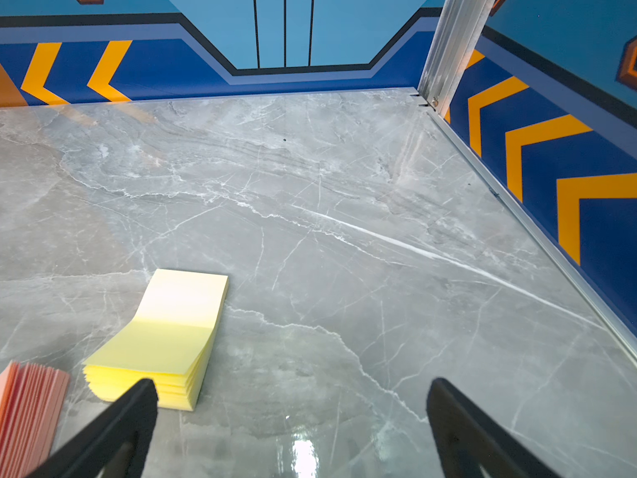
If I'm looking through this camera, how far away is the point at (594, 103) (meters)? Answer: Approx. 0.273 m.
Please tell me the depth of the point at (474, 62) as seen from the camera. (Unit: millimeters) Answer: Approx. 398 mm.
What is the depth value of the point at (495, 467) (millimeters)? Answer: Approx. 70 mm.
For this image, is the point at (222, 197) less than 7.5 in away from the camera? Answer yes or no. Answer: No.
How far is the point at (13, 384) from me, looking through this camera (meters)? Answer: Approx. 0.124 m.
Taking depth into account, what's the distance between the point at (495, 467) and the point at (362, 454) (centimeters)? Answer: Approx. 9.6 cm.
